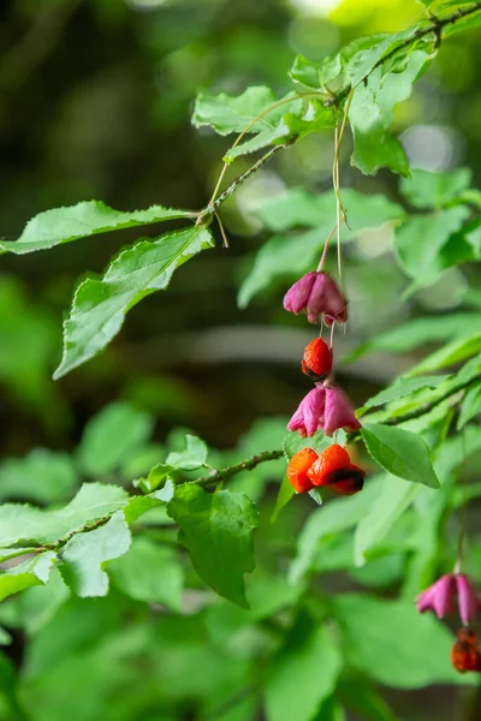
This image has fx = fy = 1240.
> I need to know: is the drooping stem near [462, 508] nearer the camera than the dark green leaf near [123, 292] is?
Nope
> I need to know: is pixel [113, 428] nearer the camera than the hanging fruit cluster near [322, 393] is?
Nope
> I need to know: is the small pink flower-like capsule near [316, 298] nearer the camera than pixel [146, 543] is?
Yep
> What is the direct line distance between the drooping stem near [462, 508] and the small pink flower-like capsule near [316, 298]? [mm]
I'd say 108 mm.
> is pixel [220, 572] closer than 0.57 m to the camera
Yep
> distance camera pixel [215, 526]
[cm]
I'd say 24.0 cm.
